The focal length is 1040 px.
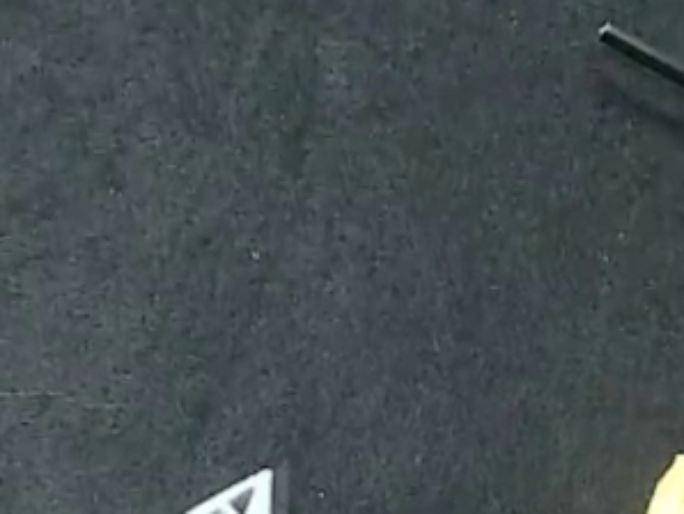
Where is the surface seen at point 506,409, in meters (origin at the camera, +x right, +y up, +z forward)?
(0.031, -0.029, 0.199)

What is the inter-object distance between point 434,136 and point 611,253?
4.4cm

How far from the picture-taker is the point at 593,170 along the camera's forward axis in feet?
0.729

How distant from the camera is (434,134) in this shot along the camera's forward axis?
0.723 ft

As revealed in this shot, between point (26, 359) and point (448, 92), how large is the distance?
0.102m

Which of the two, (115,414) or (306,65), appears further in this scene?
(306,65)

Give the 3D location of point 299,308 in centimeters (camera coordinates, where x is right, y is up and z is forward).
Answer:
(-0.8, -1.0, 20.1)

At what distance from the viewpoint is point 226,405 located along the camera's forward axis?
19.2 cm

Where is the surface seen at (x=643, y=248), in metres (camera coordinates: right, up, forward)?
(0.062, 0.002, 0.216)

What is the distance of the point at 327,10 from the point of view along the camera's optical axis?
22.9 cm

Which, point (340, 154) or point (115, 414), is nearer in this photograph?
point (115, 414)

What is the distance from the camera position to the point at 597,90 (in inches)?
9.06

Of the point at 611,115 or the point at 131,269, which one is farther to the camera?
the point at 611,115

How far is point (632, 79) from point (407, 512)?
0.109m

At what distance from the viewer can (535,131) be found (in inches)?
8.82

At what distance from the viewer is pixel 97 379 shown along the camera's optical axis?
0.191 metres

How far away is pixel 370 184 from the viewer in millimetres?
214

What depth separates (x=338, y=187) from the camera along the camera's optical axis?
213 mm

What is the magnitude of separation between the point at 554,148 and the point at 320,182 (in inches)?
2.01

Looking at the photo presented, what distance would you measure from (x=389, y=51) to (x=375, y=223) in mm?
40
